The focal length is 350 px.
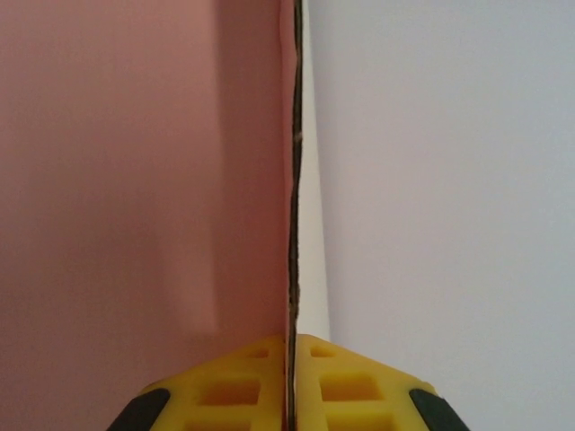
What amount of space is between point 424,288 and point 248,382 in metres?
0.41

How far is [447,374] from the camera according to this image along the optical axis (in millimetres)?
449

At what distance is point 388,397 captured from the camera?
0.06 metres

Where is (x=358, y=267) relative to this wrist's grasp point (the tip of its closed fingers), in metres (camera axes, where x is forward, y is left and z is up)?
(0.369, -0.089, -0.033)

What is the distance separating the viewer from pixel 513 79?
34.4cm

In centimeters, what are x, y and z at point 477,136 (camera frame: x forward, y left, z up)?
(37.0, -20.0, 8.4)

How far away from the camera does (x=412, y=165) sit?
40.6cm

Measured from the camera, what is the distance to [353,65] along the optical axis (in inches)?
15.98

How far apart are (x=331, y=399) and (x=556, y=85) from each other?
39.2cm

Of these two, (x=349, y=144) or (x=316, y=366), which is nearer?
(x=316, y=366)

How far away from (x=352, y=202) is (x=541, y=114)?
21.3 centimetres

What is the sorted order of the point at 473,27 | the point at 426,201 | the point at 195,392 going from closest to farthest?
1. the point at 195,392
2. the point at 473,27
3. the point at 426,201

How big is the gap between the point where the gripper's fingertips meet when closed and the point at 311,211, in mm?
304

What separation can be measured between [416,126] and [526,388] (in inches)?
13.19

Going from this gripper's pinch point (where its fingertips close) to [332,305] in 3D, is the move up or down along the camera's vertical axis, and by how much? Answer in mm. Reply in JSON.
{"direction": "down", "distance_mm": 86}

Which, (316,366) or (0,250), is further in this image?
(0,250)

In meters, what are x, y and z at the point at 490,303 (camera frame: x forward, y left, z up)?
(0.405, -0.235, -0.104)

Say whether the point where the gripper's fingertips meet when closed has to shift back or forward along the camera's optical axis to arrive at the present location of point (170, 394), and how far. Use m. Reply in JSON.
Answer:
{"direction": "back", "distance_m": 0.031}

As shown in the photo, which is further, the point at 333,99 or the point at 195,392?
the point at 333,99

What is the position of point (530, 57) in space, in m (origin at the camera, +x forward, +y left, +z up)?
(0.334, -0.232, 0.151)

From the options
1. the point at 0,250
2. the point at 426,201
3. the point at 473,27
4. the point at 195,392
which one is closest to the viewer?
the point at 195,392

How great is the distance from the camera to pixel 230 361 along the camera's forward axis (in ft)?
0.24

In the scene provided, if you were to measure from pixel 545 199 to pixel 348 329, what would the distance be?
0.28 metres

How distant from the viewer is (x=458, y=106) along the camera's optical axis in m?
0.37

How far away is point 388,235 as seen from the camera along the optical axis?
0.44 metres

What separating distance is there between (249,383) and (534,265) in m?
0.41

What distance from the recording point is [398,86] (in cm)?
39.2
